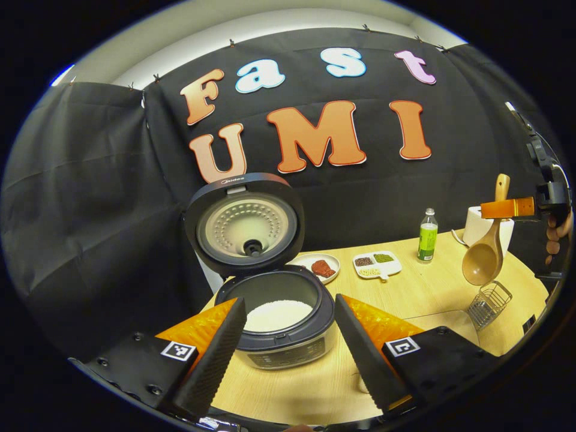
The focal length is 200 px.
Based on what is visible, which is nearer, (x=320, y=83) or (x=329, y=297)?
(x=329, y=297)

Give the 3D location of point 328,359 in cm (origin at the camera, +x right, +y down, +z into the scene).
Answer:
(8.4, 32.6, 27.6)

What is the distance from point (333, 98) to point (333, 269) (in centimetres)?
73.5

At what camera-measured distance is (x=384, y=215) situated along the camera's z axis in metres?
0.727

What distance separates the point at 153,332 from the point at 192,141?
109.8 centimetres

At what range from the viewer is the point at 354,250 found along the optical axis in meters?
0.756

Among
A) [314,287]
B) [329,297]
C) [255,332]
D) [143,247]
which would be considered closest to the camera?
[255,332]

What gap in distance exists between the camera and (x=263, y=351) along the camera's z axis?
0.696ft

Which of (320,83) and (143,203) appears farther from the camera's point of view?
(143,203)

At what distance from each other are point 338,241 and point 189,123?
0.988 m

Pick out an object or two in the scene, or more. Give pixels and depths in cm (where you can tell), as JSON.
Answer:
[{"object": "wooden spoon", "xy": [482, 260]}, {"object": "wire chopstick holder", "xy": [489, 303]}, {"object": "rice cooker", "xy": [283, 342], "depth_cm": 22.0}]

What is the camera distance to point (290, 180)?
0.772 meters

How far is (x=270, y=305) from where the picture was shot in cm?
44.0

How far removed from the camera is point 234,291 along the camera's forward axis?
38.6 centimetres

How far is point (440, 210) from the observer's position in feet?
2.077

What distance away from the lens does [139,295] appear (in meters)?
0.580

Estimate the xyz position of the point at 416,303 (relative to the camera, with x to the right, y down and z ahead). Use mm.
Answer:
(336, 254, 365)

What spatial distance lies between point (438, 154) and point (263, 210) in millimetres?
746
